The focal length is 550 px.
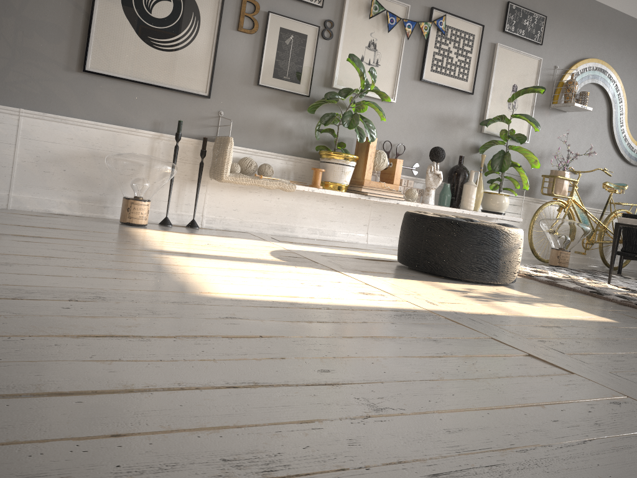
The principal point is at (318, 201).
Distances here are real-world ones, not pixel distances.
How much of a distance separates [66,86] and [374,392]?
9.76ft

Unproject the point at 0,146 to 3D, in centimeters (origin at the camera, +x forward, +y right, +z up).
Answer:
(325, -187, 32)

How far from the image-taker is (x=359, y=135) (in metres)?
3.92

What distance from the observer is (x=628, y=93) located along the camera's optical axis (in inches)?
228

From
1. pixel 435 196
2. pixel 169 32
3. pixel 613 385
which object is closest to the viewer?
pixel 613 385

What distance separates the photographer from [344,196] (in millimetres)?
3999

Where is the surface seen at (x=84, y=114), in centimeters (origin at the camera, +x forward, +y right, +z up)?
(344, -146, 54)

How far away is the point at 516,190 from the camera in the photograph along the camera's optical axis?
17.0 feet

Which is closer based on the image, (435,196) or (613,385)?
(613,385)

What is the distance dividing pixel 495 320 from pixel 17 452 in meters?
1.78

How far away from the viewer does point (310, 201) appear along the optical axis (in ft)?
13.8

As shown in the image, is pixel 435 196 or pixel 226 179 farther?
pixel 435 196

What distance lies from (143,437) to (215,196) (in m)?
3.09

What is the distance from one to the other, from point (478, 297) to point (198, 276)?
1342mm

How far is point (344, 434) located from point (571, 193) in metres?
4.94

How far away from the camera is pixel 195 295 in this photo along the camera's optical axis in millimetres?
1792

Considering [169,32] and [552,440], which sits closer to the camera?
[552,440]

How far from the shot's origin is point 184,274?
212 cm

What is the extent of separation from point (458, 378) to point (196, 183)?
2.77m

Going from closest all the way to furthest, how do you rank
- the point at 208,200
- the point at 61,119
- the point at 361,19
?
the point at 61,119 < the point at 208,200 < the point at 361,19

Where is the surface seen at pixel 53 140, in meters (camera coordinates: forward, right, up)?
(3.37, -1.62, 0.37)

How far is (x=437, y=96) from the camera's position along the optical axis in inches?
184

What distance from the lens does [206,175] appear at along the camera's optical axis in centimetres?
383
